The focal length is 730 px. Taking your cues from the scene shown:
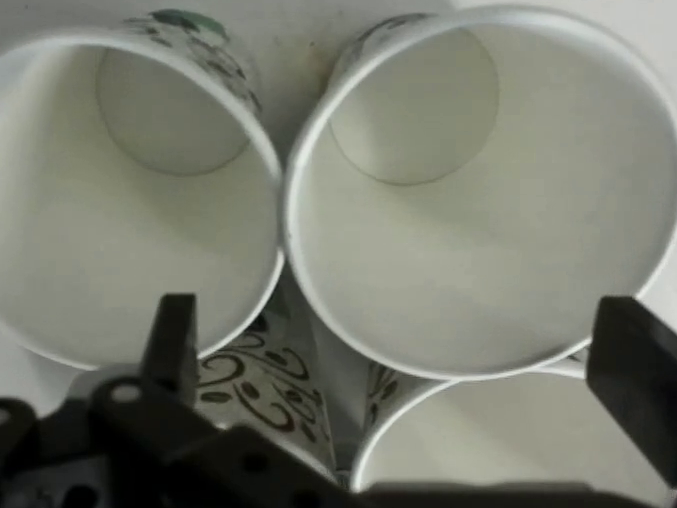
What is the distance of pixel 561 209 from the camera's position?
0.216 metres

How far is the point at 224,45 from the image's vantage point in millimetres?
231

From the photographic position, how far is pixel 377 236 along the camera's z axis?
0.770ft

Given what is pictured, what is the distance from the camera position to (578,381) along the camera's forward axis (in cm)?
26.8

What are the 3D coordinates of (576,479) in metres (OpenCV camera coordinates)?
(0.075, 0.072, 0.244)

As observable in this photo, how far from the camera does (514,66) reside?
265 millimetres

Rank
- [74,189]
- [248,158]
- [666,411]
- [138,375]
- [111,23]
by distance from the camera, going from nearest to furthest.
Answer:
[138,375] < [666,411] < [74,189] < [111,23] < [248,158]

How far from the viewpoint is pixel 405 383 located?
0.654ft

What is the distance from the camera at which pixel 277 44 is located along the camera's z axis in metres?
0.264

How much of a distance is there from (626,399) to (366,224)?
10.7 centimetres

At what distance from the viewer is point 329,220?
8.51 inches

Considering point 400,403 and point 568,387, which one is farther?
point 568,387

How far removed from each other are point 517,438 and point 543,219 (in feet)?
0.305

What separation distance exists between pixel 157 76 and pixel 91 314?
0.112 metres

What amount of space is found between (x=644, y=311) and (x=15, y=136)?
164mm

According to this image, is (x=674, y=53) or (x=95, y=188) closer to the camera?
(x=95, y=188)

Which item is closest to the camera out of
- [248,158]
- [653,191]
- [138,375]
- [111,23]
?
[138,375]

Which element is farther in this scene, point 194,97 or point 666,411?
point 194,97

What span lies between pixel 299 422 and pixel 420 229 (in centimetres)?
7.7

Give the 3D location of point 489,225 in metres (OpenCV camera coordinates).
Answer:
(0.047, -0.009, 0.239)

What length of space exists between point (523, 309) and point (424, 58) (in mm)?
111

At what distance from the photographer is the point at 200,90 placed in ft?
0.889

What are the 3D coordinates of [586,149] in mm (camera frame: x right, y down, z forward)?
(67, -29, 211)
